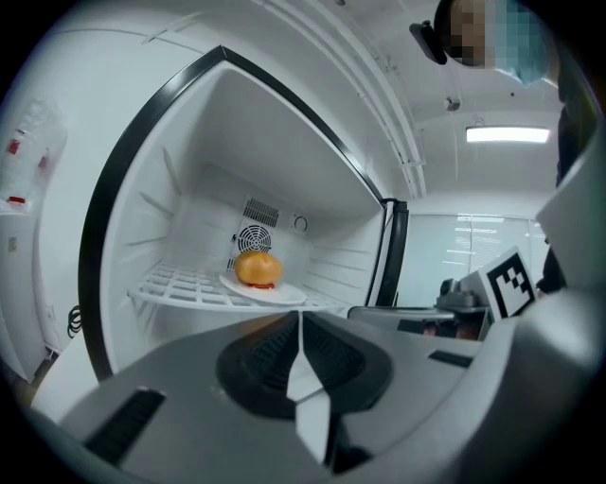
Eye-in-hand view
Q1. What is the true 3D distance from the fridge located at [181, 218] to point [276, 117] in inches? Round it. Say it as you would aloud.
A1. nine inches

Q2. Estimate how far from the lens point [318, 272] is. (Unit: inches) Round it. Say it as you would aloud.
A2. fifteen inches

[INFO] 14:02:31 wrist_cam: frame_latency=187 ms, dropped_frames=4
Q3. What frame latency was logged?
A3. 187 ms

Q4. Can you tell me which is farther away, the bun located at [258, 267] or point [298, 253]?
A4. point [298, 253]

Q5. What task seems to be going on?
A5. The gripper seems to be putting food into a fridge or taking it out.

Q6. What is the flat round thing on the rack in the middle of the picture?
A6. It is a white plate.

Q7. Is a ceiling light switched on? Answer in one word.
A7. Yes

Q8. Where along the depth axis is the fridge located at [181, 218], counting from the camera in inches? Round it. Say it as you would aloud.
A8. nine inches

